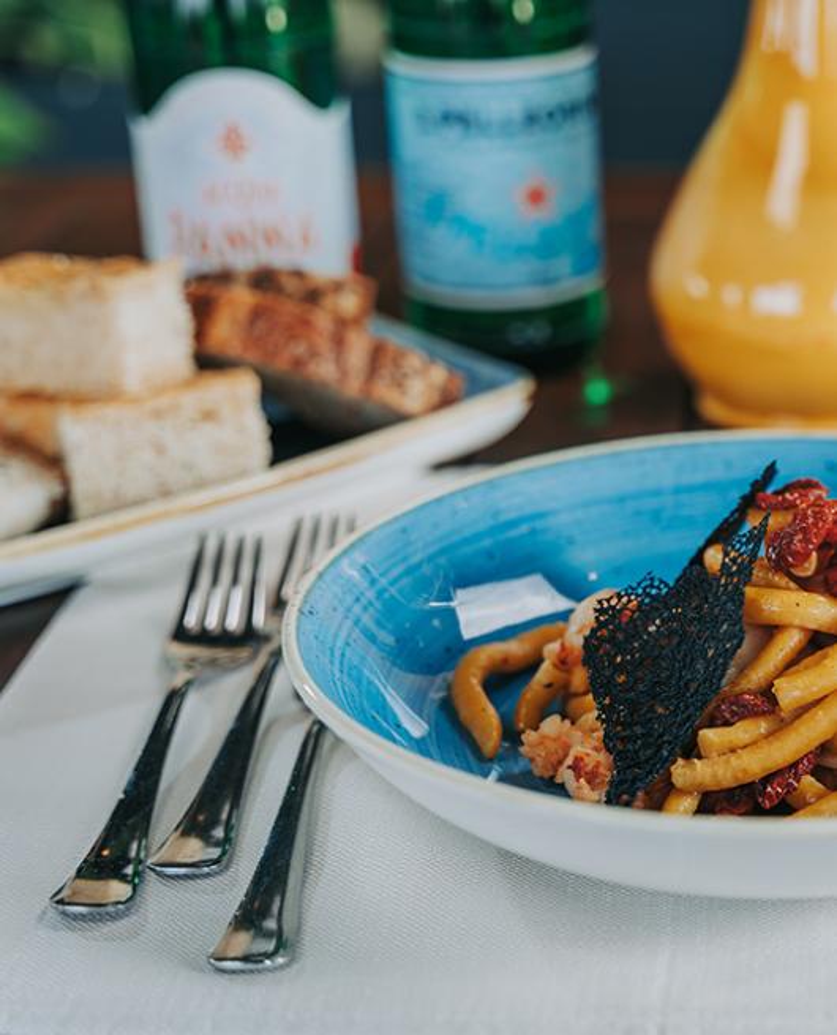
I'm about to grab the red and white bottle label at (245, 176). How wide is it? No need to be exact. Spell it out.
Eight centimetres.
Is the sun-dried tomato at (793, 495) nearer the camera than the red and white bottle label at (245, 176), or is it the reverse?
The sun-dried tomato.
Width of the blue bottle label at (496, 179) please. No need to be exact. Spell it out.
Eight centimetres.
